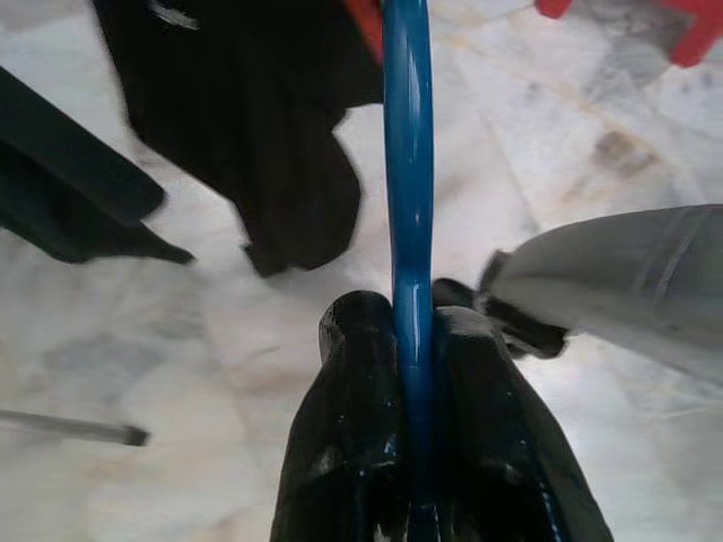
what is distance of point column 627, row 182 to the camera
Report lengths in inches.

It's 34 in away.

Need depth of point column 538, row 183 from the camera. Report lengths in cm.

That's 87 cm.

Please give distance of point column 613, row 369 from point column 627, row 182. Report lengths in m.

0.36 m or so.

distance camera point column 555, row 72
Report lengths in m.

Depth: 0.93 m.

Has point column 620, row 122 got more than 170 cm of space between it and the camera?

no

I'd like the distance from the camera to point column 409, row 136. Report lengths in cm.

The camera is 8 cm from point column 409, row 136.

